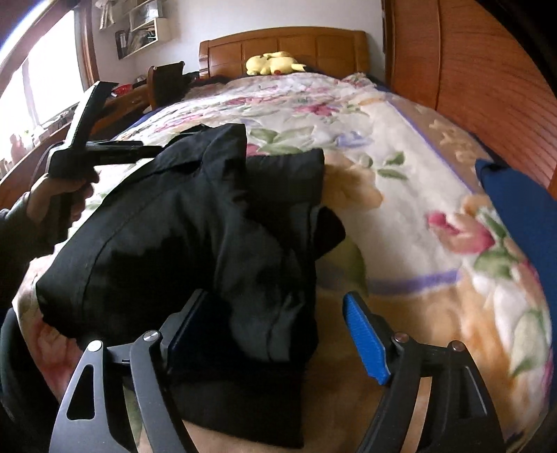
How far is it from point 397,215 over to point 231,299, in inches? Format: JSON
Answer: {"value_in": 7.3}
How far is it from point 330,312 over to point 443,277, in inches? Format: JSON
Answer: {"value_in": 4.0}
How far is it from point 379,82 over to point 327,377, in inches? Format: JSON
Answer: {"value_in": 64.8}
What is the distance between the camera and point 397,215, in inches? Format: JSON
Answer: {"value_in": 8.0}
